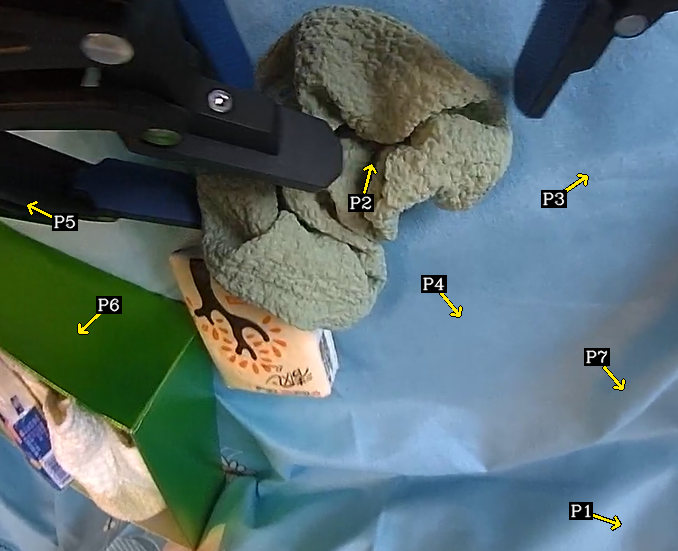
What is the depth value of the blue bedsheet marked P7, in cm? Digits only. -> 14.9
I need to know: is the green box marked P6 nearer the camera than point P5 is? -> No.
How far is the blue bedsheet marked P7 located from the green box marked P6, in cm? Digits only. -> 23.7
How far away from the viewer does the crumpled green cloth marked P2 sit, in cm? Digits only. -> 11.4
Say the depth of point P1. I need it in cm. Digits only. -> 15.8
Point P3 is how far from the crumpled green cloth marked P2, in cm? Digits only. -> 7.3
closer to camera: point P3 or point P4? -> point P3
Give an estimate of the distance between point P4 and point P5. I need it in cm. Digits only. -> 16.3
